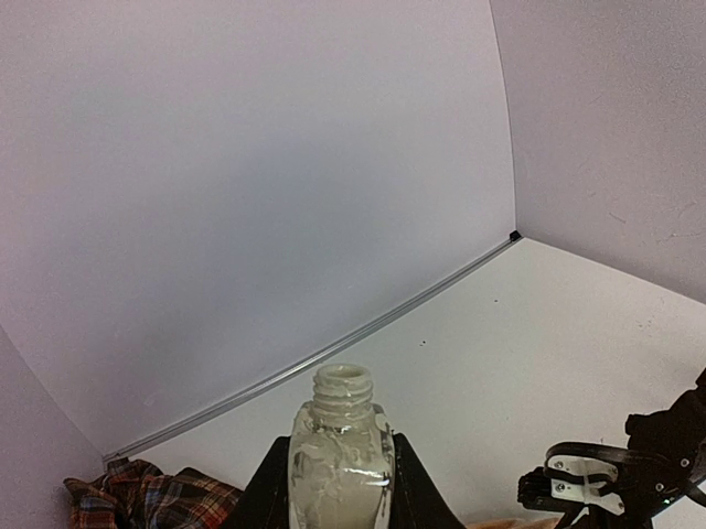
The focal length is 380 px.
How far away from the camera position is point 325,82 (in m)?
0.592

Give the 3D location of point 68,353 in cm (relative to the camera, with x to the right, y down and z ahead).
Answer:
(-46.0, 16.0, 50.0)

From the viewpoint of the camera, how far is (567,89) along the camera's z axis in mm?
671

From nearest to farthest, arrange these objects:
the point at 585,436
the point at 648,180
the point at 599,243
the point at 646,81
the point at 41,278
the point at 585,436
the point at 41,278
the point at 646,81
the point at 648,180
the point at 599,243

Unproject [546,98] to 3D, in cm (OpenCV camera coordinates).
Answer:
(46.8, -36.6, 72.7)

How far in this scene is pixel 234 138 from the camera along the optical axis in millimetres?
549

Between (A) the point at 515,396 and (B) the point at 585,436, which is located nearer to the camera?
(B) the point at 585,436

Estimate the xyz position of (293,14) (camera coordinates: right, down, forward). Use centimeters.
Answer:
(-8.1, -39.8, 52.5)

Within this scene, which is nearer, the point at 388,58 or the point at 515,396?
the point at 515,396

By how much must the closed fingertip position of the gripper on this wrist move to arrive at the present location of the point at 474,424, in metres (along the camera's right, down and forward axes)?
(0.192, 0.193, 0.398)

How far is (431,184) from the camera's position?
771 mm

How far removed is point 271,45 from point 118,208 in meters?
0.348

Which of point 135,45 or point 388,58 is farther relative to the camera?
point 388,58

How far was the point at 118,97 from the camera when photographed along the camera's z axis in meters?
0.442

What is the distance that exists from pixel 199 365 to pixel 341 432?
0.628 m

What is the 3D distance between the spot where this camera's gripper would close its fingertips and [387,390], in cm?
53.8

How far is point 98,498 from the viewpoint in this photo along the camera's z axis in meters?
0.373

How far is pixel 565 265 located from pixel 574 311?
0.575ft

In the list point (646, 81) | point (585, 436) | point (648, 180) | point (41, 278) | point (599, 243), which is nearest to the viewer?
point (585, 436)

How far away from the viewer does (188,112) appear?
0.501 metres

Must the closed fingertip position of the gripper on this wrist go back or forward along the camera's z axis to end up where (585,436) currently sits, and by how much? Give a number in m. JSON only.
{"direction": "forward", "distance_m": 0.315}

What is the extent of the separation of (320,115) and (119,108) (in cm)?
32.6

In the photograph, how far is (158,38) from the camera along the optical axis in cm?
44.1

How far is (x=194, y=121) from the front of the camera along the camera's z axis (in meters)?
0.511

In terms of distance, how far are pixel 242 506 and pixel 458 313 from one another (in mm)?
720

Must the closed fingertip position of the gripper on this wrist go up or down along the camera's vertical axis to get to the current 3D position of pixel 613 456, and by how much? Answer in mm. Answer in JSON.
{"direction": "down", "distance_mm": 83}

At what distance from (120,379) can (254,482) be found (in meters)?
0.638
